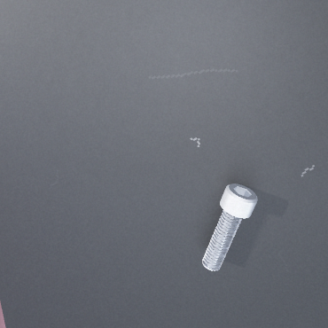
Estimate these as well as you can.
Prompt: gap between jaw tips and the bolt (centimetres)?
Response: ~6.9 cm

